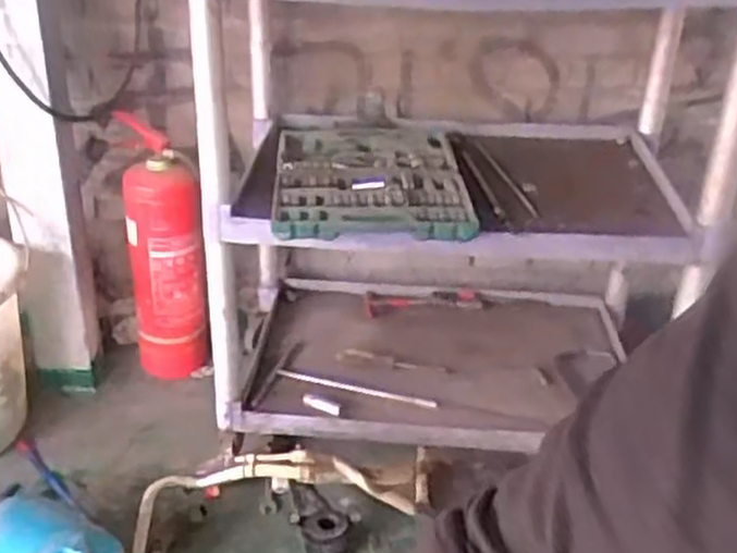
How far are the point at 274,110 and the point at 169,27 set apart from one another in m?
0.302

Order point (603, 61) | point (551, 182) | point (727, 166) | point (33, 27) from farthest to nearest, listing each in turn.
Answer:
point (603, 61) → point (551, 182) → point (33, 27) → point (727, 166)

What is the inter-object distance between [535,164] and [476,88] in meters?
0.334

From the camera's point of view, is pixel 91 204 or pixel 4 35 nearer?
pixel 4 35

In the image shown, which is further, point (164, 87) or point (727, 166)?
point (164, 87)

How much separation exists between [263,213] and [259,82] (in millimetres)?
429

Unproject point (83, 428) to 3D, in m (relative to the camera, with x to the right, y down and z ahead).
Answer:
(-0.471, 0.251, 1.381)

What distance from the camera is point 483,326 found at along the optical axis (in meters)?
1.541

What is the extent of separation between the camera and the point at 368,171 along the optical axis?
48.98 inches

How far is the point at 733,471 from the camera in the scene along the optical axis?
7.87 inches

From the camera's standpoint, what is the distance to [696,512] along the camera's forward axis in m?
0.203

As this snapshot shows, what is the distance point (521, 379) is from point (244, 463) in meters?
0.471

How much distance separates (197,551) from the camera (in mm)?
1175

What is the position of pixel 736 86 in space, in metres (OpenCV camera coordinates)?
(0.434, -0.224, 1.027)

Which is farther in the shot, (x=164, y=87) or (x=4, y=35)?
(x=164, y=87)

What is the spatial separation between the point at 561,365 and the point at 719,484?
1.276 m

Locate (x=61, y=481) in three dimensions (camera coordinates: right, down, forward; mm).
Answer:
(-471, 315, 1283)

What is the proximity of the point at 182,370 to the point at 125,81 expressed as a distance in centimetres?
52.3

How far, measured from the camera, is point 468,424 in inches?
52.36

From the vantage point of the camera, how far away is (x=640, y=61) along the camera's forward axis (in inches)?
57.93

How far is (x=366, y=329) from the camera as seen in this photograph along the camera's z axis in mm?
1512

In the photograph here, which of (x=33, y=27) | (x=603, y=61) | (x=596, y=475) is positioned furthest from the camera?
(x=603, y=61)

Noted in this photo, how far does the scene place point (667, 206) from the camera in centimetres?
127.3
